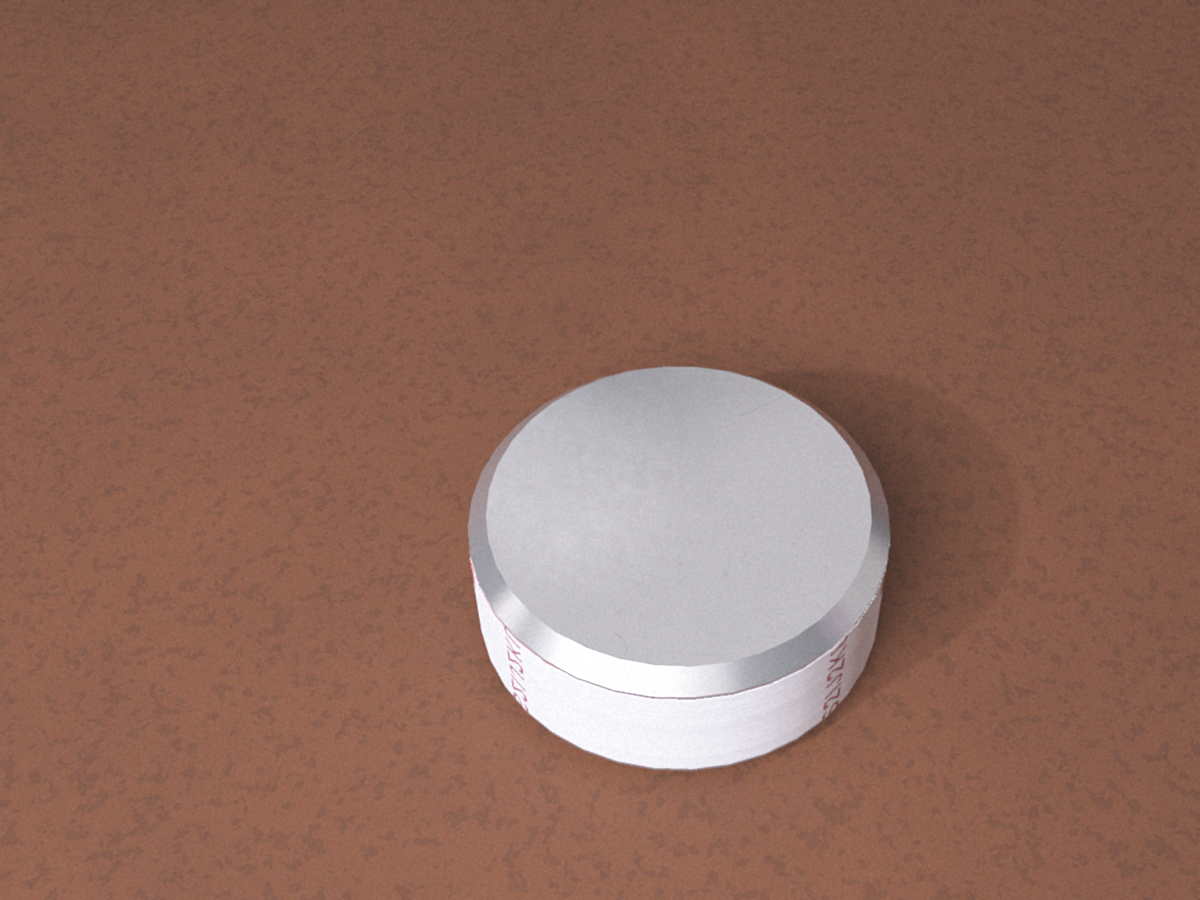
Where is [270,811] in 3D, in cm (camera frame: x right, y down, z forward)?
(-6.5, 7.2, 31.7)

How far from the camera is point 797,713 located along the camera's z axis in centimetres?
31.0

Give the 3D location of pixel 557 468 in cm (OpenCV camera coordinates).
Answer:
(-0.9, 0.4, 32.7)

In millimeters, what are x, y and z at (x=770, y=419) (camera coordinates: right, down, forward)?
(36, -6, 333)

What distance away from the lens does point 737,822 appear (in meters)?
0.31

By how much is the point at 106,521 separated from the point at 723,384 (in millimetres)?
146

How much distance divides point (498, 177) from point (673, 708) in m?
0.20

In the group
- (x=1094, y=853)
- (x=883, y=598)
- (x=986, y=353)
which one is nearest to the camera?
(x=1094, y=853)

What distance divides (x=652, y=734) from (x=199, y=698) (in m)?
0.10

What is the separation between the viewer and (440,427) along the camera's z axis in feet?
1.25

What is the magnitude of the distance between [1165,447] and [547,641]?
0.530 feet

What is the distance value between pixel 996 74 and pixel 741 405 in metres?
0.18

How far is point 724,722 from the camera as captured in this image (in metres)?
0.30

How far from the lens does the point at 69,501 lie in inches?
14.63

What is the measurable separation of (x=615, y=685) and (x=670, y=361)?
0.391 feet

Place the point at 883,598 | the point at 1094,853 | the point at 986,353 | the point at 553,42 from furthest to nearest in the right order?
1. the point at 553,42
2. the point at 986,353
3. the point at 883,598
4. the point at 1094,853

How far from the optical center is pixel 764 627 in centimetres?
29.9

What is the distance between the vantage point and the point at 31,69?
1.593 ft

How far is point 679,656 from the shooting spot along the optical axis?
0.969 feet

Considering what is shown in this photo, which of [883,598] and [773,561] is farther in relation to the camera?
[883,598]

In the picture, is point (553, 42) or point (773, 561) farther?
point (553, 42)

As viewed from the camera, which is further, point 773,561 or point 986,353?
point 986,353

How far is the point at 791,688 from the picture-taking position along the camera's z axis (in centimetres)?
30.2
